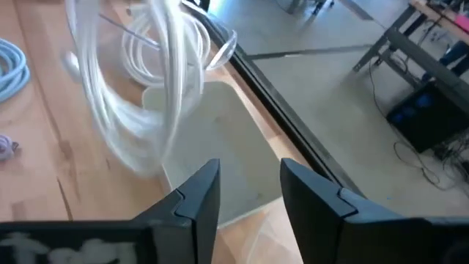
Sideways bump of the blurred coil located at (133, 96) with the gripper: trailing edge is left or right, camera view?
Right.

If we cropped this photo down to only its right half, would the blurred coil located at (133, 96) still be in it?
No.

